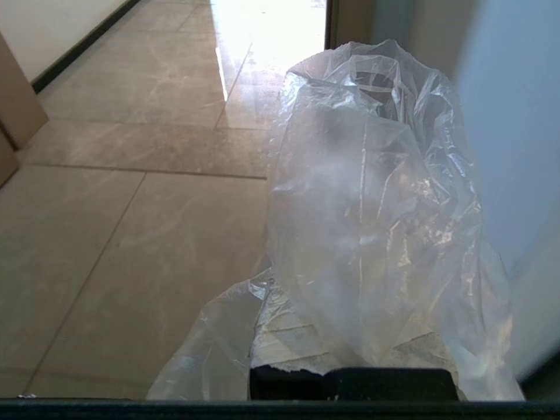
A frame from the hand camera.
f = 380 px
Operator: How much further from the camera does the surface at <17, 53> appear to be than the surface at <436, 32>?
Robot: 90.0 cm
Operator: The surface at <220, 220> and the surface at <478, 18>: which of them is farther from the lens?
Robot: the surface at <220, 220>
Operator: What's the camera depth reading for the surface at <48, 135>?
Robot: 131.8 cm
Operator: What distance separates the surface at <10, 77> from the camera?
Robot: 118.4 cm
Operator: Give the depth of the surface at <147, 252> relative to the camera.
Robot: 95.4 cm
